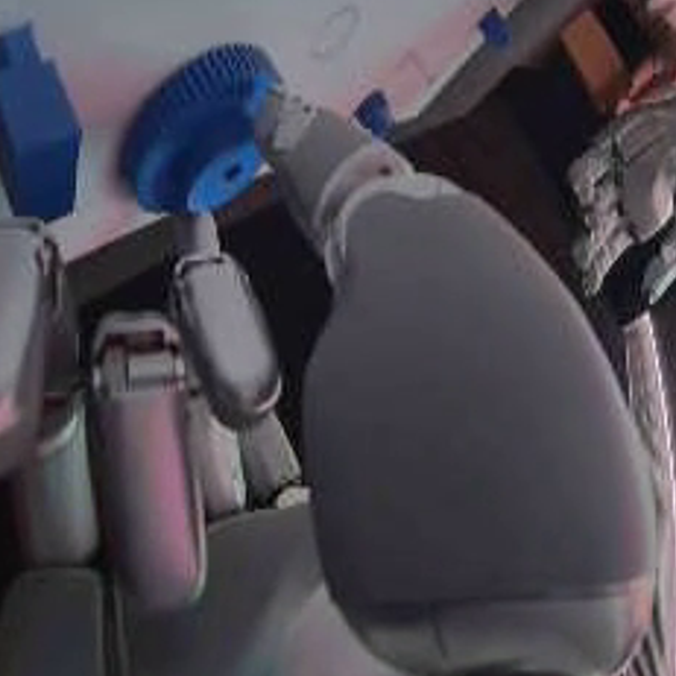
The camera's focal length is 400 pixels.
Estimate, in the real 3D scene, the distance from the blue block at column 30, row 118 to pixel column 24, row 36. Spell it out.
fifteen millimetres
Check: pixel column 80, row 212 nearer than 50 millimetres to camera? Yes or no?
no
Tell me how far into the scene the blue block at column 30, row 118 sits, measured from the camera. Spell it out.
forty-eight millimetres
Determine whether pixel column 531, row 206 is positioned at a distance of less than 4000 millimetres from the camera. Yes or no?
yes
